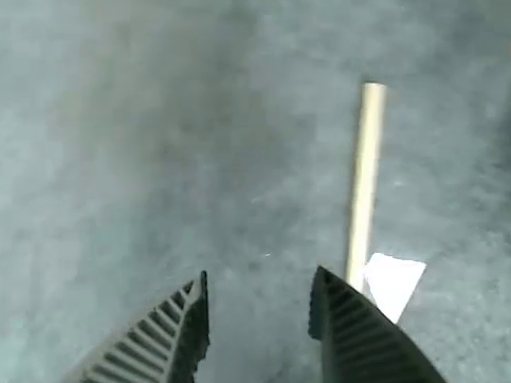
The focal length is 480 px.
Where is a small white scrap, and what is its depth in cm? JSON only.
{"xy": [394, 283], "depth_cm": 17.9}
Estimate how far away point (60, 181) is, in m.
0.191
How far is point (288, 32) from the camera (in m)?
0.172
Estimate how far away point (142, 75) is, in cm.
18.1
